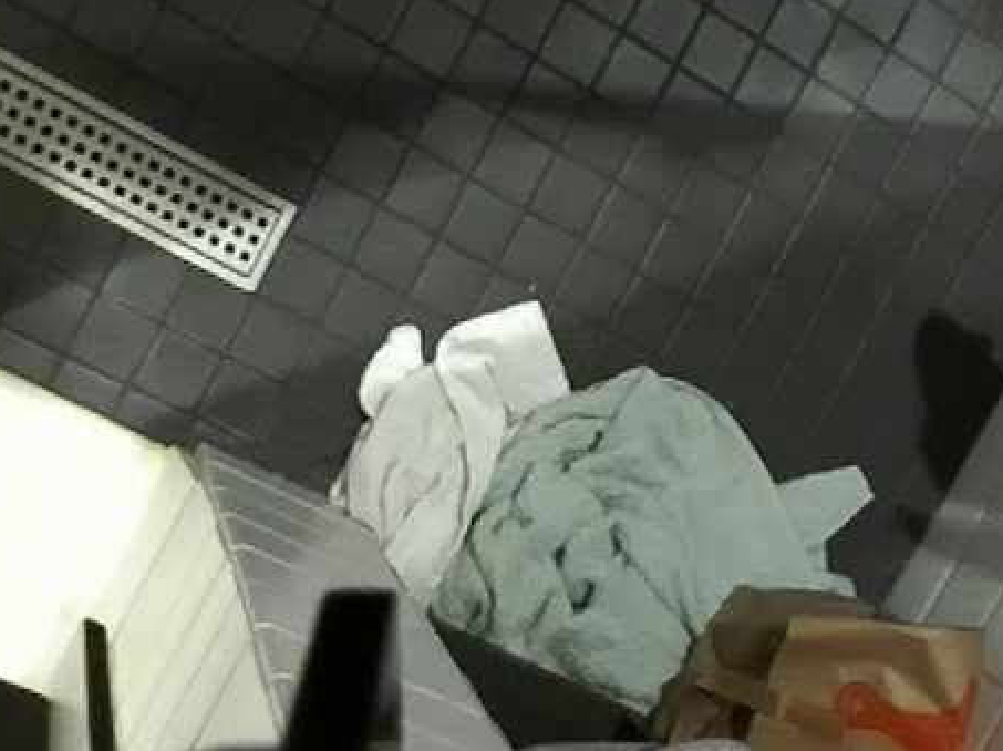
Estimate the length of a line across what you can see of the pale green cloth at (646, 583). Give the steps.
Real size ~ 25.4 cm
Edges: (598, 689), (724, 413)
Apparent size = sqrt((724 - 598)**2 + (689 - 413)**2) = 303 px
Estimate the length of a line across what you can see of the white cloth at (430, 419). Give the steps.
Real size ~ 12.3 cm
Edges: (363, 375), (494, 461)
Apparent size = sqrt((494 - 363)**2 + (461 - 375)**2) = 157 px
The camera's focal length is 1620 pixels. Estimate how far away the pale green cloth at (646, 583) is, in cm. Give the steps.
Depth = focal length * real size / apparent size = 1620 * 25.4 / 303 = 135.8 cm
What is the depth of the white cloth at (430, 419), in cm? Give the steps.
Depth = focal length * real size / apparent size = 1620 * 12.3 / 157 = 126.9 cm
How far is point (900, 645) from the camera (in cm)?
111.4
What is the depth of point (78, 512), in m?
1.12
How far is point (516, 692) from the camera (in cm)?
119.7
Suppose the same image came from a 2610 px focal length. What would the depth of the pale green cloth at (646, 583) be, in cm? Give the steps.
Depth = focal length * real size / apparent size = 2610 * 25.4 / 303 = 218.8 cm
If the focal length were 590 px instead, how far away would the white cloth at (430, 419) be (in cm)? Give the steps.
Depth = focal length * real size / apparent size = 590 * 12.3 / 157 = 46.2 cm
